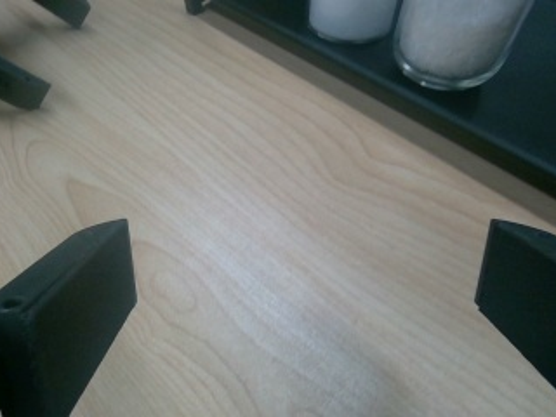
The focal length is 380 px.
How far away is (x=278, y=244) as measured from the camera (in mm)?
163

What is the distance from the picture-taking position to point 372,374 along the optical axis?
0.133 meters

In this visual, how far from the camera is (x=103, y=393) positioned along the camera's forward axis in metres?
0.129

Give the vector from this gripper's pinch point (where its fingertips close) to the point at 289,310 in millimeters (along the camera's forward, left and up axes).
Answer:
(34, 3, -33)

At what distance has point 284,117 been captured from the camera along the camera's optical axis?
21.0 cm

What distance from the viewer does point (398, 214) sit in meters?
0.172

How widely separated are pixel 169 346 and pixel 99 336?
6.7 cm

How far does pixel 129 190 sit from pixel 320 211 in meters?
0.092

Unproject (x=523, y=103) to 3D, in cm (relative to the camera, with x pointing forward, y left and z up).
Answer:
(20.0, -13.0, 5.6)

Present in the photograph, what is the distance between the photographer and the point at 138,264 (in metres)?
0.157

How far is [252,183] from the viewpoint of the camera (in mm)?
183

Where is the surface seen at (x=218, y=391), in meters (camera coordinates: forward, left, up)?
(0.130, 0.021, -0.063)

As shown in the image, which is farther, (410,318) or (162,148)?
(162,148)

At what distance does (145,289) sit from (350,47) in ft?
0.572

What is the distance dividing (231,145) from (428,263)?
4.35 inches

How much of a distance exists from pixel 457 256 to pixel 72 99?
22.1 cm

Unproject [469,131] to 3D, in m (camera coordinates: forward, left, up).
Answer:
(0.185, -0.094, 0.038)

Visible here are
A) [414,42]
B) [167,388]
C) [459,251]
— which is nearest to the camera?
[167,388]

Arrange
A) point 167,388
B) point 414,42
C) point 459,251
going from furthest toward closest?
point 414,42
point 459,251
point 167,388

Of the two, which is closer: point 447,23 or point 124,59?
point 447,23

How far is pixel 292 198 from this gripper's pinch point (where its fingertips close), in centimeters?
6.6

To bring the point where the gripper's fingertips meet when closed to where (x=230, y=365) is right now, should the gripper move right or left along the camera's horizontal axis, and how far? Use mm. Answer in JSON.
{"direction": "left", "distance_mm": 24}

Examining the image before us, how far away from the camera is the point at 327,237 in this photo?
0.543 ft

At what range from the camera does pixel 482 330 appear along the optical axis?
142 millimetres

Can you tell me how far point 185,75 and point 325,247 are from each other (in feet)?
0.471

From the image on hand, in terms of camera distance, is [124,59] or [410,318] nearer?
[410,318]

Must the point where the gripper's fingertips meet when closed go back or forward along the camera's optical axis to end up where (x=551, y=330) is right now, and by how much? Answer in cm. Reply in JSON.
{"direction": "back", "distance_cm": 3.9}
